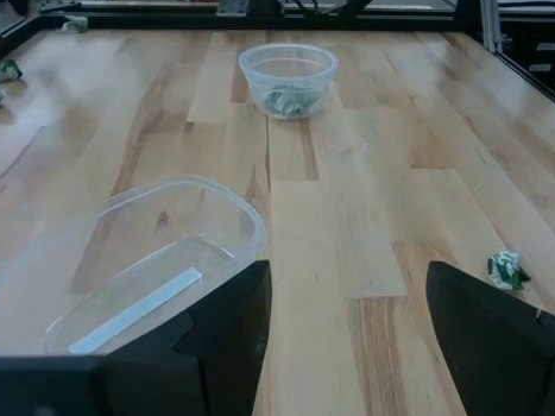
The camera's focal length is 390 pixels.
In this image, the depth of point x=252, y=313 is roughly 8.5 centimetres.
The range offset of point x=441, y=87 beyond point x=180, y=241 is 20.0 centimetres.
Of the pair point x=304, y=229 and point x=289, y=295, the one farther out is point x=304, y=229.
From the viewpoint of this photo, point x=94, y=225 is 30.0 centimetres away.
The scene depth at point x=266, y=156 is 36.7 centimetres.
